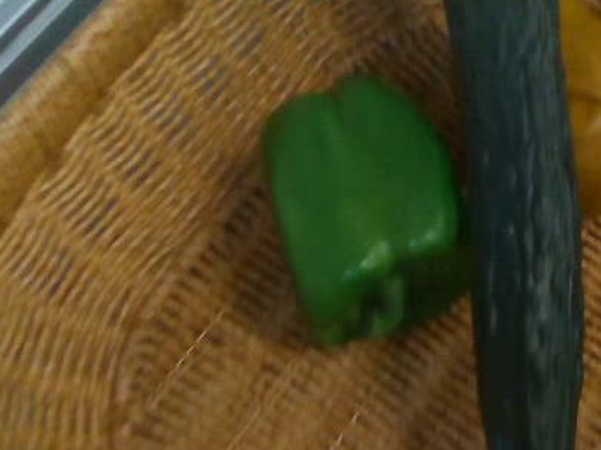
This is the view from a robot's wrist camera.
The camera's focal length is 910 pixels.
How long is the whole green pepper at (358,162) in actual size in mm? No need to be exact.
Answer: 84
Out of the cucumber at (523,184) and the whole green pepper at (358,162), which one is the farther away?
Answer: whole green pepper
how wide would u say the whole green pepper at (358,162) is
[mm] No need to be exact.
Answer: 57
